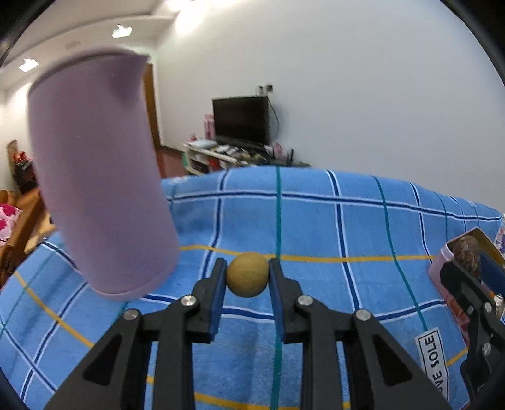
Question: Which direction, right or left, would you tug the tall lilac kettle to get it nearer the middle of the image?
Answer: Right.

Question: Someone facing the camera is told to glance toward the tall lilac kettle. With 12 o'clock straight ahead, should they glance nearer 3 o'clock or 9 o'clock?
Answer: 3 o'clock.

